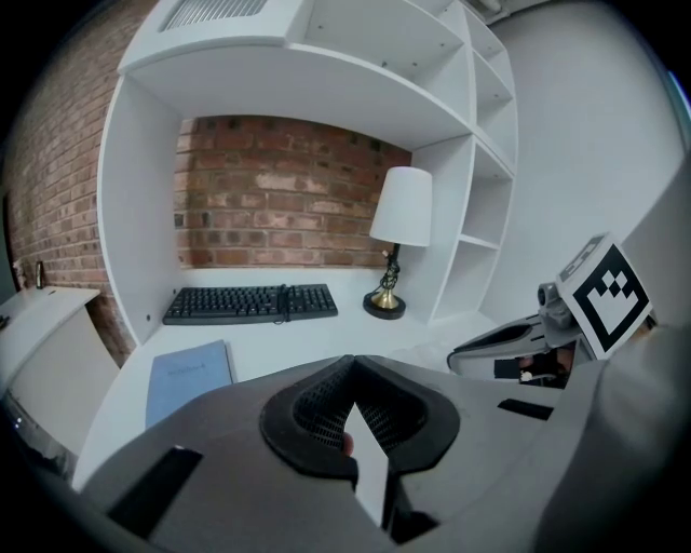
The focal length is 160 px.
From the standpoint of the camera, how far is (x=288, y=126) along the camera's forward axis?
1.203 ft

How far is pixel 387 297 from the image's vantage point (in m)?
0.457

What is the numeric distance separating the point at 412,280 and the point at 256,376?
452mm

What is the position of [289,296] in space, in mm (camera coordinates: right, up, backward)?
(-156, -56, -412)

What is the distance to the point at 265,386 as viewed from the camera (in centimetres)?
6.5

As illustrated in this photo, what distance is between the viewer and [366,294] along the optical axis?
55.6cm

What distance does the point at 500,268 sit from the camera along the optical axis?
450 millimetres

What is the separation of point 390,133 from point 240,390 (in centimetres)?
55.9

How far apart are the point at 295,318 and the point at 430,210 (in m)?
0.409

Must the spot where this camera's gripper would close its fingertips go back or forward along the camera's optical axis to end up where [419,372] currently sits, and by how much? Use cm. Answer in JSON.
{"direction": "back", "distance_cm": 3.0}

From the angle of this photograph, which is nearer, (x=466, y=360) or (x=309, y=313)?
(x=466, y=360)

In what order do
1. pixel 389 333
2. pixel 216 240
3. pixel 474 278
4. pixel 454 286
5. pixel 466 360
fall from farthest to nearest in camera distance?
pixel 454 286
pixel 474 278
pixel 216 240
pixel 389 333
pixel 466 360

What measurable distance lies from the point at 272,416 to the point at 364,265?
0.600 m

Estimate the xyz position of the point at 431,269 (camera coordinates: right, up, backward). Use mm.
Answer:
(217, 15, -410)

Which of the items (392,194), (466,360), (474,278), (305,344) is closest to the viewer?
(466,360)

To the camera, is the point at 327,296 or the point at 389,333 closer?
the point at 389,333

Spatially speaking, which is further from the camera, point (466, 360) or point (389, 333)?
point (389, 333)

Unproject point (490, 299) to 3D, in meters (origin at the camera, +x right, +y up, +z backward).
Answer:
(0.513, -0.090, -0.486)

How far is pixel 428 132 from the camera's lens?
30.9 centimetres

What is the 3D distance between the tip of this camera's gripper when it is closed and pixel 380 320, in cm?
32.9

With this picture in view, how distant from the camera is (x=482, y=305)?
51.9 centimetres

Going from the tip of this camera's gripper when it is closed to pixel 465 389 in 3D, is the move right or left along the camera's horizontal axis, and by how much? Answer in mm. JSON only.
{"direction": "right", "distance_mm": 43}

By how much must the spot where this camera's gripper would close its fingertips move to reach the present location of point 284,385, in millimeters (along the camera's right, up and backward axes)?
(-39, 1, 44)

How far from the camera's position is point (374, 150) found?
0.473 m

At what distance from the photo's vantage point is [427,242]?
357 mm

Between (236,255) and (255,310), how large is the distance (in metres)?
0.238

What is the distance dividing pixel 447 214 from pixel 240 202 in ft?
1.872
